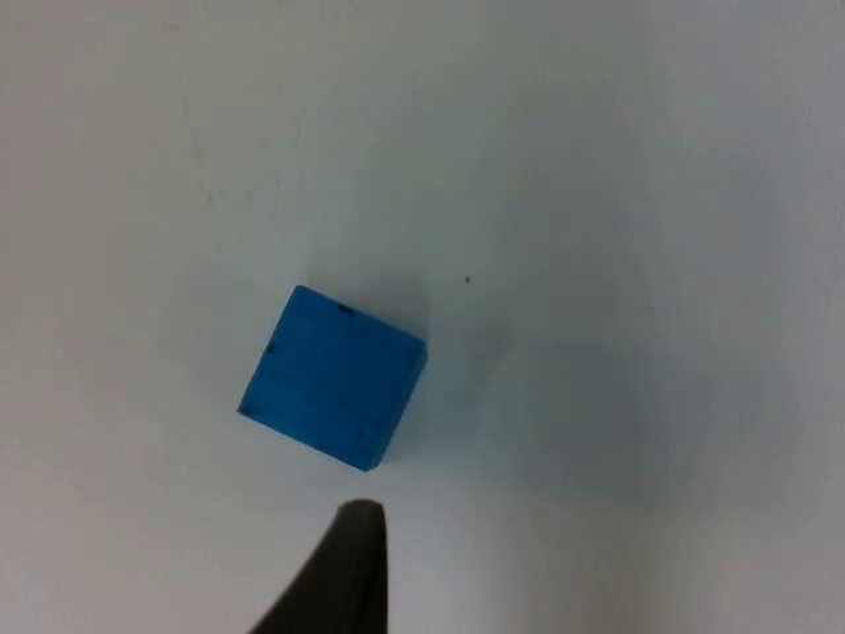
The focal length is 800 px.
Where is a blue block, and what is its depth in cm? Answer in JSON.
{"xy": [336, 375], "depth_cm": 27.7}
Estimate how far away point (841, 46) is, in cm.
32.9
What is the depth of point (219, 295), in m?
0.334
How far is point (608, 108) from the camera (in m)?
0.333
